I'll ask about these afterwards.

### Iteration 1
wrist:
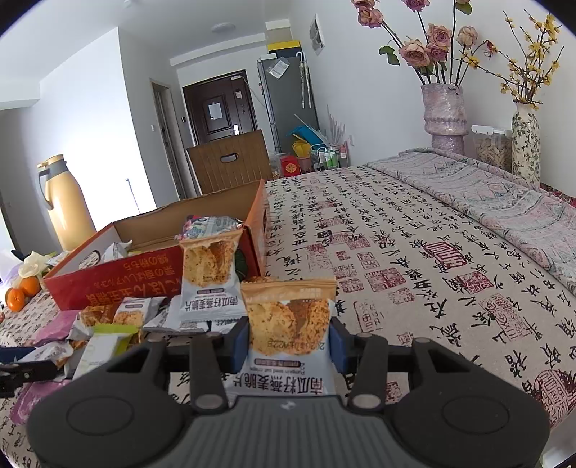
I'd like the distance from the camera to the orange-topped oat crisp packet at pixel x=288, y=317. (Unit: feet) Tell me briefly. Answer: Maybe 0.4 feet.

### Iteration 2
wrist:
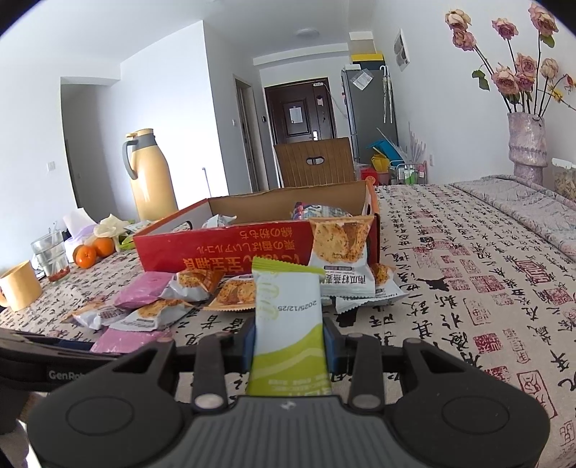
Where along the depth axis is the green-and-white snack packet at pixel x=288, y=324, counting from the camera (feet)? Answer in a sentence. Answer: It's about 0.4 feet away.
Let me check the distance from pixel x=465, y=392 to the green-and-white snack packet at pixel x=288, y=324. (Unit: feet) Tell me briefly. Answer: About 0.3 feet, straight-line.
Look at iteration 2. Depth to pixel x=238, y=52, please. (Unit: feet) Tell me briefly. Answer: 10.5 feet from the camera.
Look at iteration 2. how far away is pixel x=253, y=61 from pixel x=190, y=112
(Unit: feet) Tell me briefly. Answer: Close to 7.4 feet.

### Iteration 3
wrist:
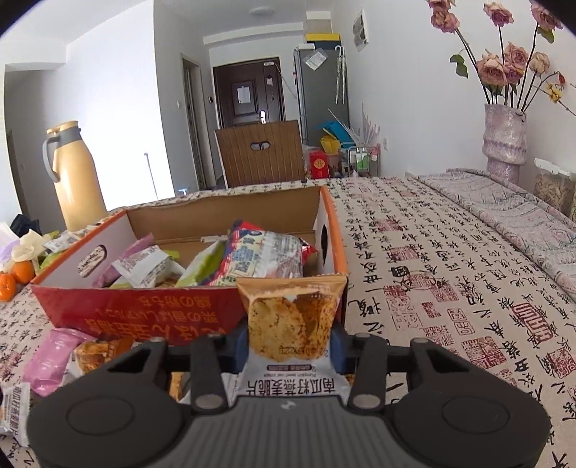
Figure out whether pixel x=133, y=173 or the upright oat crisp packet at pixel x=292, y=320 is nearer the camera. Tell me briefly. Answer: The upright oat crisp packet at pixel x=292, y=320.
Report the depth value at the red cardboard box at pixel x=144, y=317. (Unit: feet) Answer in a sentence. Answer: I'd estimate 0.6 feet.

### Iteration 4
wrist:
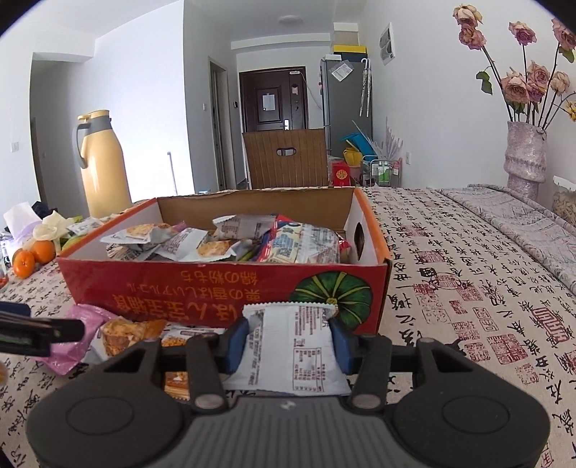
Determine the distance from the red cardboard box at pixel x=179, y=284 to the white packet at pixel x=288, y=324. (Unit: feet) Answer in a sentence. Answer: My estimate is 0.3 feet.
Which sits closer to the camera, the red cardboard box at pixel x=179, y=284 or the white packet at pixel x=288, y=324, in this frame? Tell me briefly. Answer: The white packet, by the look of it.
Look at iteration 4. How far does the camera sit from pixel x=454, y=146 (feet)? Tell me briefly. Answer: Close to 3.4 feet.

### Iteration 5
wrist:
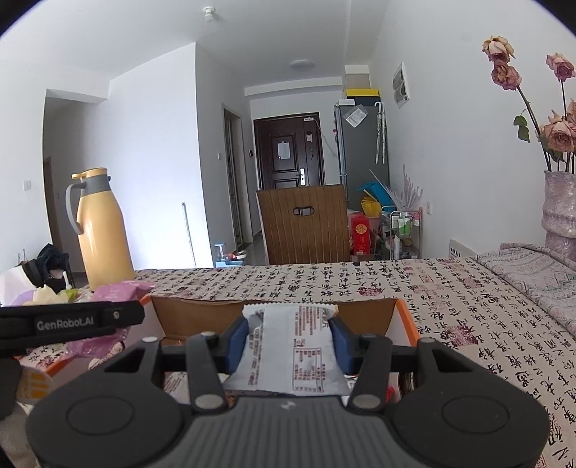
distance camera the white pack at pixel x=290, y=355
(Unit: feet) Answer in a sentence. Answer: I'd say 0.4 feet.
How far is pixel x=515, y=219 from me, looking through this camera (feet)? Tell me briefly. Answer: Estimated at 2.4 feet.

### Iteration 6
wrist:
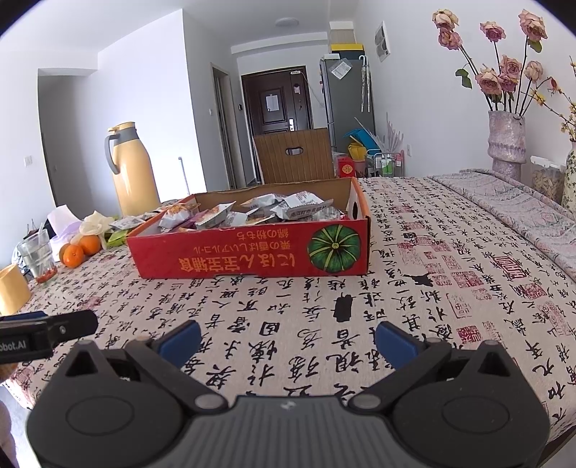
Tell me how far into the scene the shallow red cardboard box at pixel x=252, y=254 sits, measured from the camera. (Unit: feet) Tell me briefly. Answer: Estimated at 1.0 feet.
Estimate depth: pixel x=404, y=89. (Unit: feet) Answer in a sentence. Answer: I'd estimate 5.2 feet.
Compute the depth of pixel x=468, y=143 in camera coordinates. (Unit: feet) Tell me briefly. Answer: Close to 3.1 feet.
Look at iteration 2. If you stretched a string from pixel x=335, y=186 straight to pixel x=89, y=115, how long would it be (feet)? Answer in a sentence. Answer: It's about 14.1 feet.
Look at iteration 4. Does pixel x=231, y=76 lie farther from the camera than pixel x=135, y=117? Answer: Yes
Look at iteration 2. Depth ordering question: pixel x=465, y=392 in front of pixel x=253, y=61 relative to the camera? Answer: Yes
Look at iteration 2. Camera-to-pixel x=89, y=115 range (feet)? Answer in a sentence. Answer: Pixel x=89, y=115 sits about 8.9 feet away.
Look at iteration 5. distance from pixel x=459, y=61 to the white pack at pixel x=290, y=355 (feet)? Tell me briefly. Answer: 4.9 feet or so.
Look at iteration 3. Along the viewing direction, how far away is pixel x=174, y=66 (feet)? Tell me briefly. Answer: Depth: 7.8 feet.
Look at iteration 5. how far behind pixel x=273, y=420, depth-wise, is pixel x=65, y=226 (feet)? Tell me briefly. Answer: By about 9.7 feet.
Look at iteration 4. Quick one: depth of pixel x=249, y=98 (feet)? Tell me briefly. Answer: Maybe 13.6 feet.
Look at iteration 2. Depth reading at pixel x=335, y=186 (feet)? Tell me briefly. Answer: Maybe 1.5 feet.
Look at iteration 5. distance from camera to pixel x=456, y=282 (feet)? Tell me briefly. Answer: 1.5 feet, roughly.
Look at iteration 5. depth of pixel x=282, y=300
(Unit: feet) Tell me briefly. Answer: Somewhere near 1.5 feet.
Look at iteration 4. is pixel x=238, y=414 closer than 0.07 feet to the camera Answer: No
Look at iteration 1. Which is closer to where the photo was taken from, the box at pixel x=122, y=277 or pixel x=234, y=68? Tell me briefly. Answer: The box at pixel x=122, y=277, by the look of it.
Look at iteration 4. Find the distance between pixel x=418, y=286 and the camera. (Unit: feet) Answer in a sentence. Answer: It's about 0.9 feet away.
